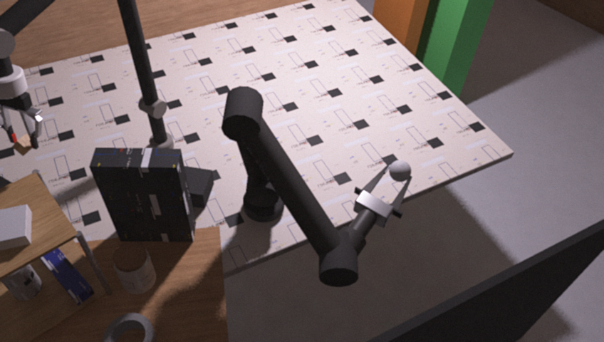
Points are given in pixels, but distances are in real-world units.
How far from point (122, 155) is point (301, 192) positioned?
0.408m

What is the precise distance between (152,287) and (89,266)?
0.171 m

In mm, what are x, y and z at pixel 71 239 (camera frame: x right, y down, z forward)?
(-472, 139, 1035)

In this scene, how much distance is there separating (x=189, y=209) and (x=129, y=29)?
0.459 meters

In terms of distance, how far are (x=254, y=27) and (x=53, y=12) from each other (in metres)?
0.714

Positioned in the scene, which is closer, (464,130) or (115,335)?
(115,335)

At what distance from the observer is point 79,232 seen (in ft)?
3.412

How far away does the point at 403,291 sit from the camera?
2.025 m

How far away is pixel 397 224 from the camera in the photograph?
2239 mm

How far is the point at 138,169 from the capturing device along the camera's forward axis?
3.658 feet

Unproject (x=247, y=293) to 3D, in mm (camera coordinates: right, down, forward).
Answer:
(-215, 484, 1989)

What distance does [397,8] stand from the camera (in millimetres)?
2311

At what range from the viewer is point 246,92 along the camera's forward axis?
1148mm

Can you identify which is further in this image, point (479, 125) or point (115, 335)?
point (479, 125)

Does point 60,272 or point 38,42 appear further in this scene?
point 38,42

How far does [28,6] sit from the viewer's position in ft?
3.173

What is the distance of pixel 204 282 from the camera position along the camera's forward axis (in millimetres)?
1268
